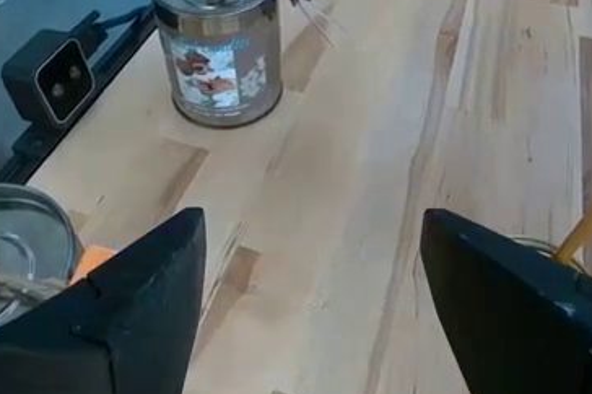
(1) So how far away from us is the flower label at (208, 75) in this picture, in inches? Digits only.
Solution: 12.4
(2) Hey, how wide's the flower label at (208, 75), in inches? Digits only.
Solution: 2.2
